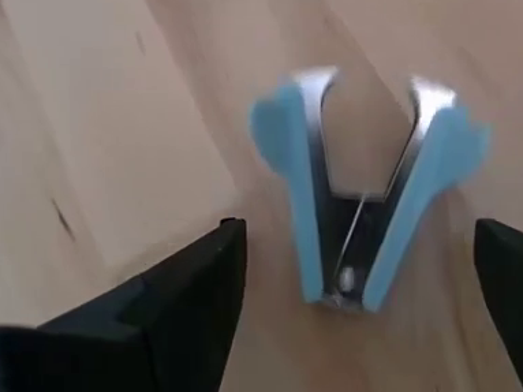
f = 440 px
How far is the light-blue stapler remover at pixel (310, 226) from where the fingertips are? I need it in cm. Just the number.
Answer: 1.5
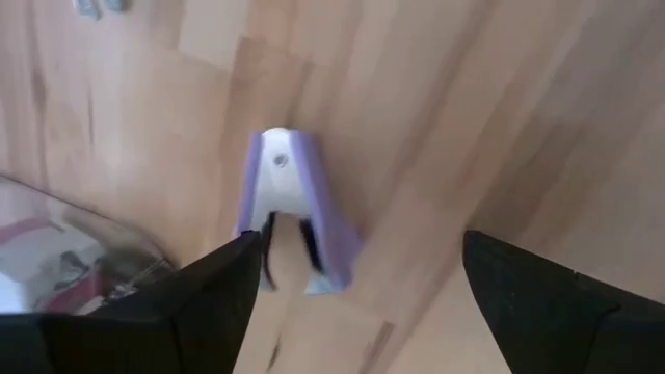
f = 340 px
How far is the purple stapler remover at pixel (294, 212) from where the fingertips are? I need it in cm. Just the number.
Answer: 2.6
